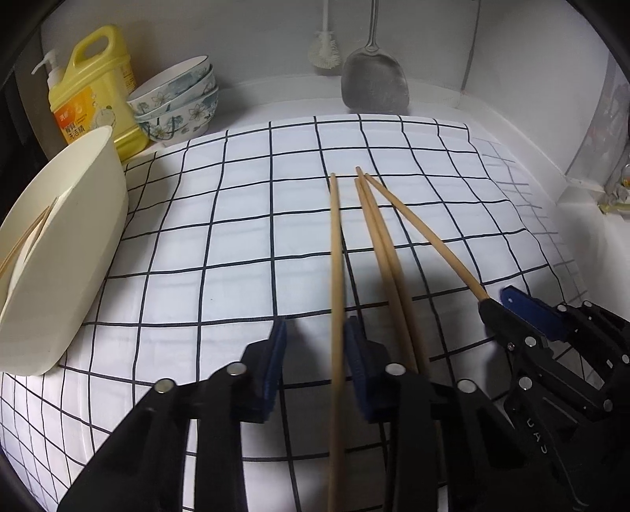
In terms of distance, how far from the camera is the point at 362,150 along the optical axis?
21.4 cm

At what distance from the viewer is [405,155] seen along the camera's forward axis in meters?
0.213

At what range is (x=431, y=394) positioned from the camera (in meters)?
0.064

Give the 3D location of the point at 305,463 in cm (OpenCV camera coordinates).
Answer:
(-0.5, 9.8, 8.8)

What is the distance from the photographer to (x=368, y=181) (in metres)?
0.195

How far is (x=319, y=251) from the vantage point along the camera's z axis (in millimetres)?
156

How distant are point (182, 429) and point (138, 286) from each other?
0.126 meters

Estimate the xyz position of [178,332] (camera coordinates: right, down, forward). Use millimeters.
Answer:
(-82, 42, 125)

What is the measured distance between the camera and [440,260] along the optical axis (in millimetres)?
151

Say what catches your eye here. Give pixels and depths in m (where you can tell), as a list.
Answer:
- metal spatula (374, 86): 0.241 m
- cream oblong bowl (78, 236)
- checked cloth (236, 244): 0.160 m
- white brush (325, 47)
- yellow detergent bottle (94, 90)

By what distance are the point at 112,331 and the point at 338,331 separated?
15.5cm

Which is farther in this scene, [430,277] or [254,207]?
[254,207]

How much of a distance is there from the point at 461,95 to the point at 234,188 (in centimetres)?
45.2

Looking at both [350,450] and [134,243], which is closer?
[350,450]

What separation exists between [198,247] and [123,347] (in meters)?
0.091

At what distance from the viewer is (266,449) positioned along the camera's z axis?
9.2 cm

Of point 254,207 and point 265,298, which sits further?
point 254,207

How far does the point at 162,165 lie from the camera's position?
211 mm
